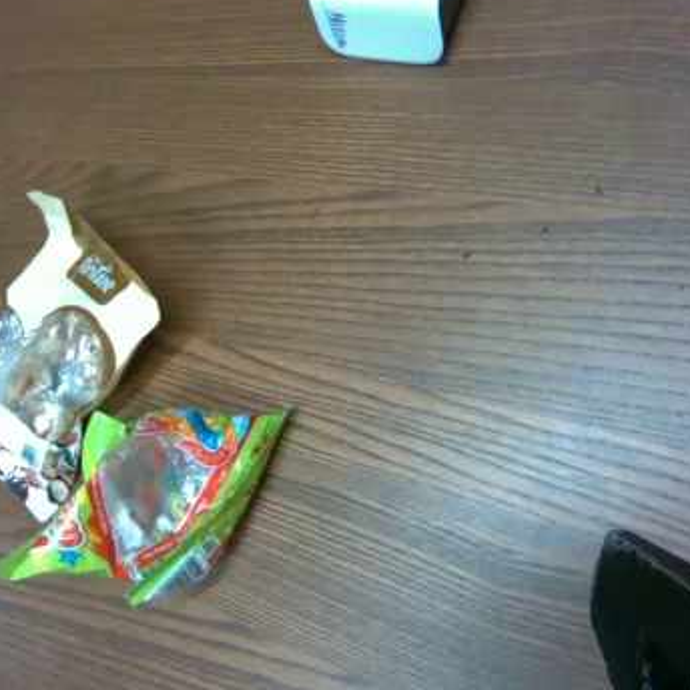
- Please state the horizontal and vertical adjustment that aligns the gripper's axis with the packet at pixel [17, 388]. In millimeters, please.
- 189 mm to the left, then 163 mm down
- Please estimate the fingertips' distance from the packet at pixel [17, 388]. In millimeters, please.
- about 415 mm
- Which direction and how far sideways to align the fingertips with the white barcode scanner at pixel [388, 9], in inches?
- 2.6 in to the right
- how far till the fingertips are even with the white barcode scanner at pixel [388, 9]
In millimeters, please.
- about 369 mm
